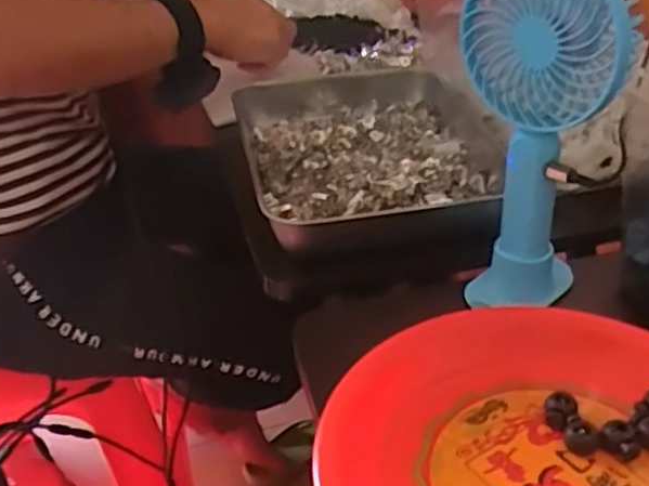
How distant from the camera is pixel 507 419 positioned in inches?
15.65

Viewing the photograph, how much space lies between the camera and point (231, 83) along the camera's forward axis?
751 millimetres

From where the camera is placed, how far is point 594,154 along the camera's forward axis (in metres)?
0.56

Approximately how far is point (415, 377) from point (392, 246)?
0.13 meters

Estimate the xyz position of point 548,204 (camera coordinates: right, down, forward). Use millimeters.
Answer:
(142, -25, 460)

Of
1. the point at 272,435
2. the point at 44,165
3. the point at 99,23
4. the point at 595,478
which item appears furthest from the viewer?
the point at 272,435

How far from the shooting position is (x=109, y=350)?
2.557 feet

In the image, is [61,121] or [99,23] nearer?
[99,23]

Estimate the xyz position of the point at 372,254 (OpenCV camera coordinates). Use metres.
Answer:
(0.034, 0.008, 0.522)

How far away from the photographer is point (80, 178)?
81.4 centimetres

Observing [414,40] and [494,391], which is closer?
[494,391]

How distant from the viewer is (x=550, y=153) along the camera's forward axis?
1.433 ft

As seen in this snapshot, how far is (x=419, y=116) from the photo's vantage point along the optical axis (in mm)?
708

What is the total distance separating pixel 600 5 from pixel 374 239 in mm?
214

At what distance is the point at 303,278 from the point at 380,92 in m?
0.28

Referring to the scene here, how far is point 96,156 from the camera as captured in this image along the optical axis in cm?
85.0

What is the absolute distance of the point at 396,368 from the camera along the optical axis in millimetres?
411

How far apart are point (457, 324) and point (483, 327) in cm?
1.6

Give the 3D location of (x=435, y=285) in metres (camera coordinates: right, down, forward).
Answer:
(0.078, 0.030, 0.520)

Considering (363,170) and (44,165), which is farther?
(44,165)

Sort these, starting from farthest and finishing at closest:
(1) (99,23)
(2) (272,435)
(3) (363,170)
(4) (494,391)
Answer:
(2) (272,435) → (3) (363,170) → (1) (99,23) → (4) (494,391)

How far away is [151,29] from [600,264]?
1.268 ft

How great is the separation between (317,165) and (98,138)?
1.137 ft
